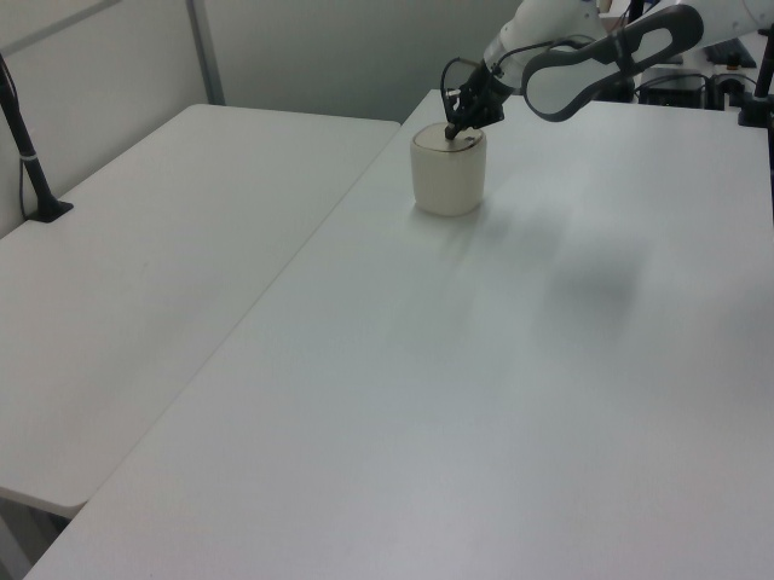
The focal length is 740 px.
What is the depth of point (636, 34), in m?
0.957
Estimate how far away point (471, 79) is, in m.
1.230
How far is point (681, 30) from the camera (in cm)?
93.1
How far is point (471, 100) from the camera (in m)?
1.257
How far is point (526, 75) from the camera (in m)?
1.066
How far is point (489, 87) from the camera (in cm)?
120.4
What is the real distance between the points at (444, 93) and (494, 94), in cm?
9.2
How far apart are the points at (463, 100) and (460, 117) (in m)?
0.040
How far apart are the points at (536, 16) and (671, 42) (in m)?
0.219
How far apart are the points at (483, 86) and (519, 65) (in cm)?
8.0
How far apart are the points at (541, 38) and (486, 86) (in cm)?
13.2
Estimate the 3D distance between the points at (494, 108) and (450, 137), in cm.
10.2
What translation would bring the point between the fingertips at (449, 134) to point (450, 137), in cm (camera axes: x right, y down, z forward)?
0.2, 0.6, -0.8
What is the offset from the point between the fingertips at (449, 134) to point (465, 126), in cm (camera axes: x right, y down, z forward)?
2.5, -0.7, -3.7
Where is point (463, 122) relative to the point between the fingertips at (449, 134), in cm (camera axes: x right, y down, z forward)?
2.3, -1.3, -3.9
